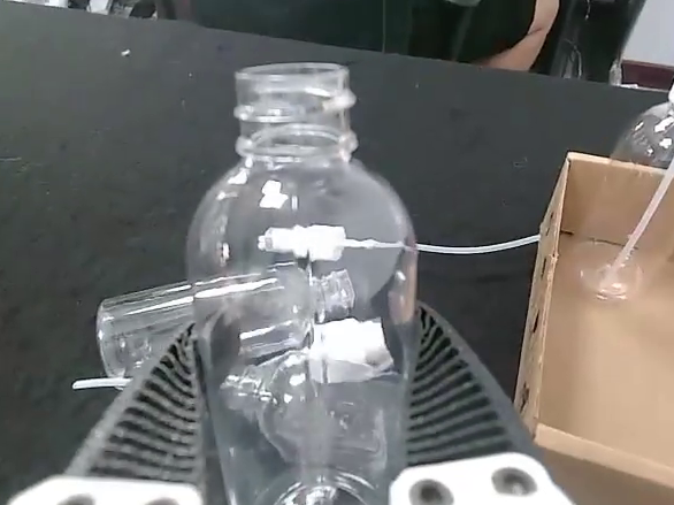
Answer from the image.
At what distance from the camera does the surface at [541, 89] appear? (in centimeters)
Approximately 40.2 cm.
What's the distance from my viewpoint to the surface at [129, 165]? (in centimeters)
Approximately 36.2 cm.
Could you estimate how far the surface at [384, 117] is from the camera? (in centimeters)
Approximately 38.9 cm.
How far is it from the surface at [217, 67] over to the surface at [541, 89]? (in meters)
Approximately 0.264 m.
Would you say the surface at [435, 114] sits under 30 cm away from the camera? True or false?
False.
